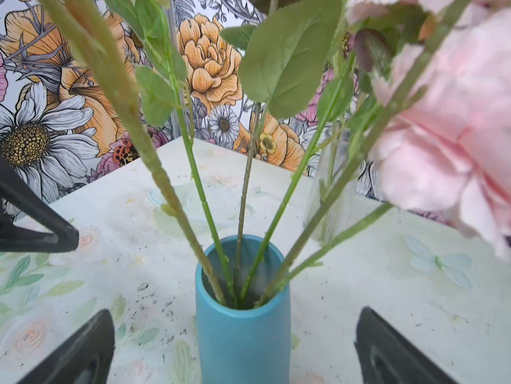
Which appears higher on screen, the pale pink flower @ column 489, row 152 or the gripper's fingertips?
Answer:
the pale pink flower @ column 489, row 152
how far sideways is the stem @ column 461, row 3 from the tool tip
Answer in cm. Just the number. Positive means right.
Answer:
6.4
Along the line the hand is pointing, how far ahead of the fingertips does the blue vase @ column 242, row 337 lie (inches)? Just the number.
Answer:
1.6
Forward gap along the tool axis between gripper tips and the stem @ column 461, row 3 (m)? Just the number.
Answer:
0.021
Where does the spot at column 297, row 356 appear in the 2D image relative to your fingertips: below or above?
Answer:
below
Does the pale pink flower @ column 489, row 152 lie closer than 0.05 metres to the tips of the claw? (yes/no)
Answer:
no
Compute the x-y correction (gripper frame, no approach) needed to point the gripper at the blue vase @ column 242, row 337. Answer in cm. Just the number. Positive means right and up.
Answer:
(0.4, -7.5)
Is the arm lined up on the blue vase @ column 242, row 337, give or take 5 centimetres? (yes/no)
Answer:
no
